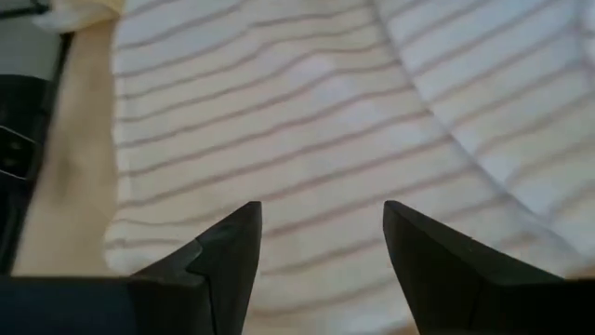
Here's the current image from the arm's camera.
The striped towel at (321, 107) sits 20.4 cm from the gripper's fingertips.
